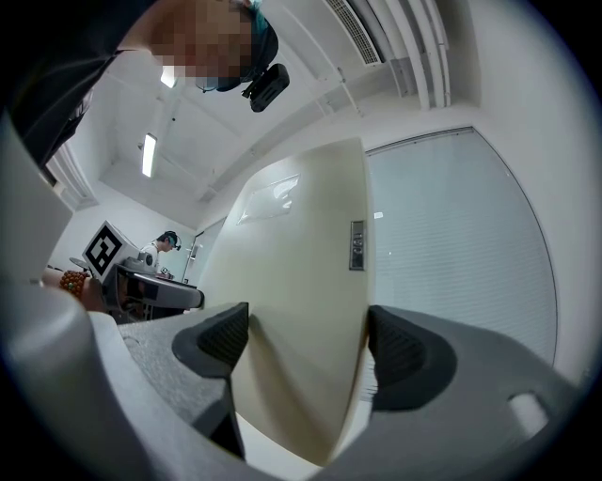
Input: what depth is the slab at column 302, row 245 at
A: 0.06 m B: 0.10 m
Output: B
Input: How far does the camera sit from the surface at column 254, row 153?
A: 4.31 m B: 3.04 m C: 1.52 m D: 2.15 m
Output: D
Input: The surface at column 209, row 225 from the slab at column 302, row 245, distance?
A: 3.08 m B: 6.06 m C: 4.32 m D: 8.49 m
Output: A
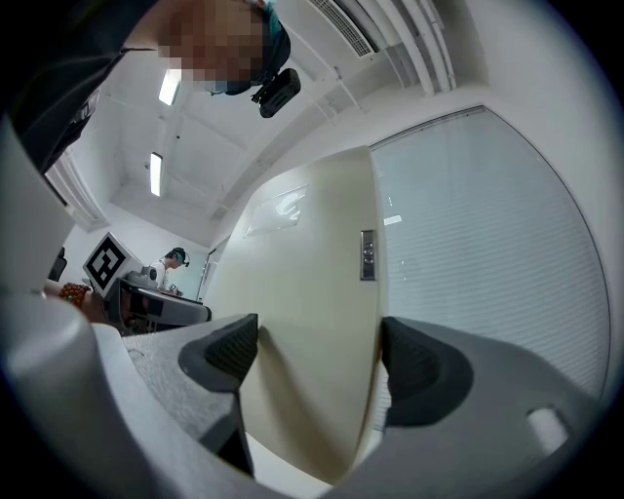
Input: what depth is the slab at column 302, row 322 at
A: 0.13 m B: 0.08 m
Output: B
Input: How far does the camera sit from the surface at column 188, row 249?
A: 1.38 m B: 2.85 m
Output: B
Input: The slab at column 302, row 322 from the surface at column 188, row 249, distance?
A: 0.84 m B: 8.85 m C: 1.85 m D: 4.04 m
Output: D
